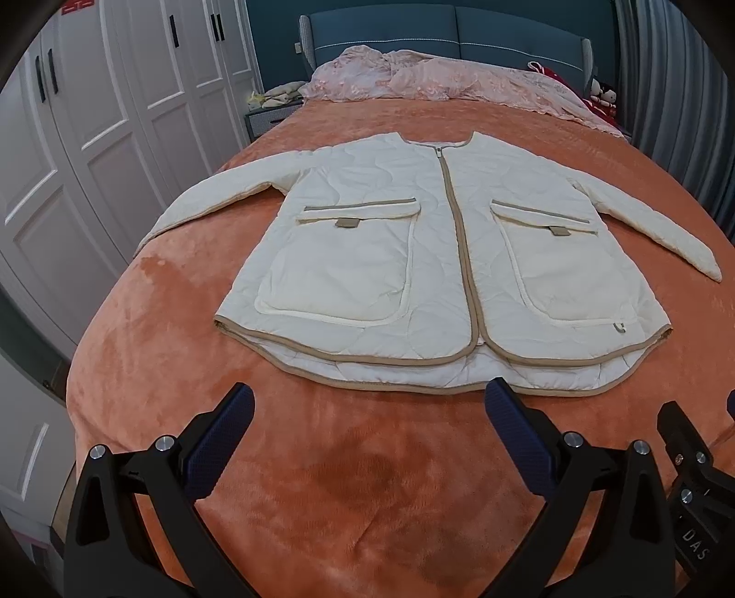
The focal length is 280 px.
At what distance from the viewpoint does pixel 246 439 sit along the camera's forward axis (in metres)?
0.189

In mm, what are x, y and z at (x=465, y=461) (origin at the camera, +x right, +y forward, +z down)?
(68, 167, 113)

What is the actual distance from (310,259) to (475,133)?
19.75 inches

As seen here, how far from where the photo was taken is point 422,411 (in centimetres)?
19.5

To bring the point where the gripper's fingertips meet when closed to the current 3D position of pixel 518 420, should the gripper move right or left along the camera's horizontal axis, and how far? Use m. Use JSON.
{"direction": "right", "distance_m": 0.049}

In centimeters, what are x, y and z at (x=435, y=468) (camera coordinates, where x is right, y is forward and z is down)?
(4.6, 16.6, 11.7)

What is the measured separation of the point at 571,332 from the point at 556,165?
15.98 inches

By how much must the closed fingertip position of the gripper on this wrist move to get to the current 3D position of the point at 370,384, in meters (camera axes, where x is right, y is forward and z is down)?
(0.001, 0.065, 0.025)

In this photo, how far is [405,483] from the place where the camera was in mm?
162

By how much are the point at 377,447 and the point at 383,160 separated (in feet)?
1.488

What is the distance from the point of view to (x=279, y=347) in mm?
235

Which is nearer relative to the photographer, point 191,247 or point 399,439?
point 399,439

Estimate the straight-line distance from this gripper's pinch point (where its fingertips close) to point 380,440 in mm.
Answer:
85

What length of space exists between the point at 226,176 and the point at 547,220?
56.7cm

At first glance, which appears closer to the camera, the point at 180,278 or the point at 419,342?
the point at 419,342

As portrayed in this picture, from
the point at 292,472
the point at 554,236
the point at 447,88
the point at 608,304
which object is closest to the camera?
the point at 292,472

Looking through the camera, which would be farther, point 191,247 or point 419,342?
point 191,247

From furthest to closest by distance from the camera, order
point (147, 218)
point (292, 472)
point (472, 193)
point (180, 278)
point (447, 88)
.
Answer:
point (447, 88)
point (147, 218)
point (472, 193)
point (180, 278)
point (292, 472)

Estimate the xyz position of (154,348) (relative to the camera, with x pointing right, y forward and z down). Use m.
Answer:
(-0.241, 0.249, 0.056)

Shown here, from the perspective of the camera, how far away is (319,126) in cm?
76.5

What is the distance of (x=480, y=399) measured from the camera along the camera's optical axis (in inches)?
7.64

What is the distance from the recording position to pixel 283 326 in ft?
0.791

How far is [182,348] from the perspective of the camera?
248 millimetres

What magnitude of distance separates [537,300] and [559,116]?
1.379m

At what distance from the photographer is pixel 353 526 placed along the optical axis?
0.144 m

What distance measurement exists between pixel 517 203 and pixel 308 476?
0.400m

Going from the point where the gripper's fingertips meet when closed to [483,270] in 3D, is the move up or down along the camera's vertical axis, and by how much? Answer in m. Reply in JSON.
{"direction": "up", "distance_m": 0.063}
